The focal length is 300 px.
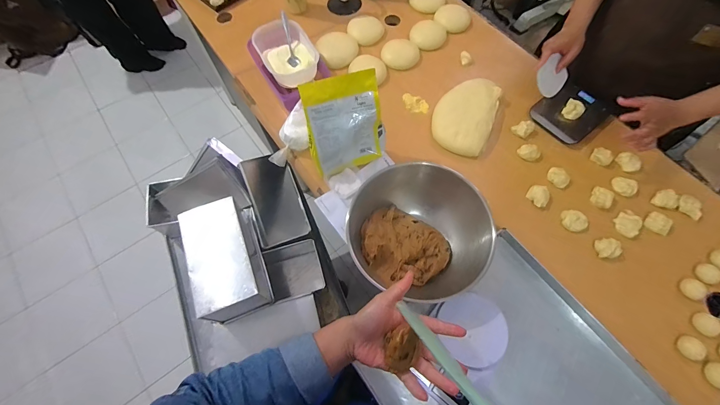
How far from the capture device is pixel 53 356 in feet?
4.197

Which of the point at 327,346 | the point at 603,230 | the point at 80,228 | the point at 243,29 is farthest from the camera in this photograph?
the point at 80,228

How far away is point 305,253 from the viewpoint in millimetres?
881

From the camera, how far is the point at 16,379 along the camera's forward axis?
1.219 metres

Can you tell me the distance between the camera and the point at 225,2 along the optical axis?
974 millimetres

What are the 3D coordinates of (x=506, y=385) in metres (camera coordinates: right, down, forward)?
(0.265, 0.331, 0.551)

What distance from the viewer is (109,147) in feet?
5.431

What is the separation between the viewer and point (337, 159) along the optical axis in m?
0.692

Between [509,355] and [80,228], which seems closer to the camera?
[509,355]

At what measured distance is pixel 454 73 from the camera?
0.840 metres

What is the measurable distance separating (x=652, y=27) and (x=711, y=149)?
1.111 ft

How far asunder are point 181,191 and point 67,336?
3.620ft

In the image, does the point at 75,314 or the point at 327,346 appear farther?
the point at 75,314

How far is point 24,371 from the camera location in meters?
1.234

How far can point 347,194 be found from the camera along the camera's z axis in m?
0.702

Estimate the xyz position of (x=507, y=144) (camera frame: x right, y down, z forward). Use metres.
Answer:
(0.360, -0.142, 0.742)

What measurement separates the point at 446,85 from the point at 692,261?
0.653m

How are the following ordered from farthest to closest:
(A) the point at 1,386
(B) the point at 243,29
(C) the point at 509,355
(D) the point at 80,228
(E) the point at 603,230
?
(D) the point at 80,228 → (A) the point at 1,386 → (B) the point at 243,29 → (E) the point at 603,230 → (C) the point at 509,355

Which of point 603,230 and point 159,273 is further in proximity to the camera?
point 159,273

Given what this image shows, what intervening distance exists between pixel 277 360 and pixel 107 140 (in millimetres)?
1896

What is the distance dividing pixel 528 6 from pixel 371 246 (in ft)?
6.612

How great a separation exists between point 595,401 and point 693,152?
654 millimetres

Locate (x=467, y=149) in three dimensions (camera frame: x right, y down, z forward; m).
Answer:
(0.258, -0.127, 0.730)
